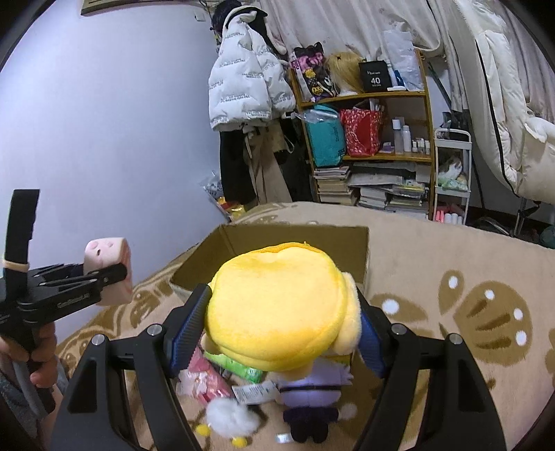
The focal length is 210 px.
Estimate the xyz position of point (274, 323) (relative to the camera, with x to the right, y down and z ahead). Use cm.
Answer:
(-0.1, 3.9, 8.2)

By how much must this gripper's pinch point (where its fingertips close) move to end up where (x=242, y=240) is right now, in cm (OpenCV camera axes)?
(-5.9, -1.8, 23.1)

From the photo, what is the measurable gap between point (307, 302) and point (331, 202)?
120.2 cm

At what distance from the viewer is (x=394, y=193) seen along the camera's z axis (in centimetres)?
99.6

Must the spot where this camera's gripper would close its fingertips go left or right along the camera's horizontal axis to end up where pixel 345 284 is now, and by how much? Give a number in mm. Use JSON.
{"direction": "right", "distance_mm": 31}

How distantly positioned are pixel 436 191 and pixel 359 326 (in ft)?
3.456

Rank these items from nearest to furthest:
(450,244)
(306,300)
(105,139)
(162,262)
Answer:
1. (306,300)
2. (450,244)
3. (105,139)
4. (162,262)

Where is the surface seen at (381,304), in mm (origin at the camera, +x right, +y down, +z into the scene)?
(153, 110, 275)

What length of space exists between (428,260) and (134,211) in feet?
4.247

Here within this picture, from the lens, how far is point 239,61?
0.774 meters

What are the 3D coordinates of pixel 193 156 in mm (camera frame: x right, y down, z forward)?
(-522, -457, 1210)

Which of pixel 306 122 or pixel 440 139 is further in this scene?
pixel 306 122

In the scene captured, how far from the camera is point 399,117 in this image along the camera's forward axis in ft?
2.864

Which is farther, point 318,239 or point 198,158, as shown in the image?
point 198,158

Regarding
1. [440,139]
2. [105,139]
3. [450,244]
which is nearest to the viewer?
[450,244]

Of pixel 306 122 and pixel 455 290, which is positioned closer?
pixel 455 290

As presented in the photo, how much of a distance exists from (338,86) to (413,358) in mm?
1217

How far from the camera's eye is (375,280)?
31.8 cm

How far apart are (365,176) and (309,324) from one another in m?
1.150

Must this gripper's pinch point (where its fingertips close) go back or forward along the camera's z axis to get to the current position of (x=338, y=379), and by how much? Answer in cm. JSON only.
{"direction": "forward", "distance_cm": 5.0}

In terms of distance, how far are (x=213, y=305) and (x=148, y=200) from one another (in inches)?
47.96

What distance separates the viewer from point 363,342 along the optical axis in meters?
0.078

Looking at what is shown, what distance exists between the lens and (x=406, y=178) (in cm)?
97.0

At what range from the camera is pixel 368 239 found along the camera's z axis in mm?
233

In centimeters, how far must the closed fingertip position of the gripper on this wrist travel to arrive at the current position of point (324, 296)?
4.5

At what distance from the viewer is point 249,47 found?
31.53 inches

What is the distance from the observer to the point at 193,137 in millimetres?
1179
